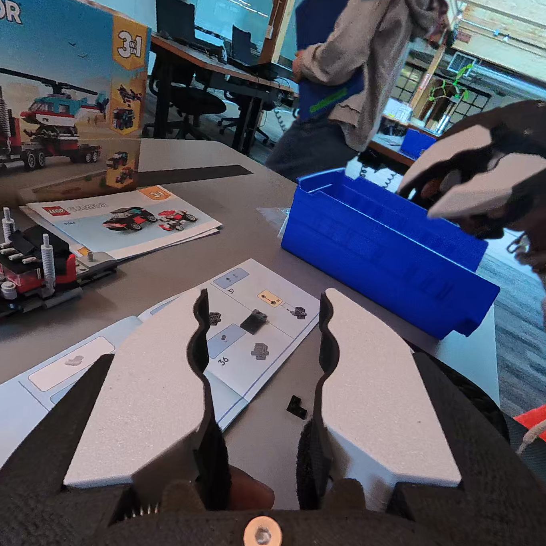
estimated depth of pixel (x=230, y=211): 552 millimeters
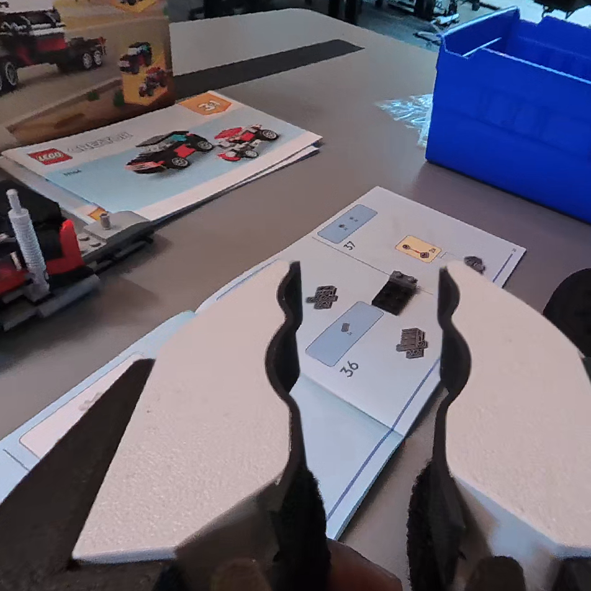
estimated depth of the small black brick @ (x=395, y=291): 291 millimeters
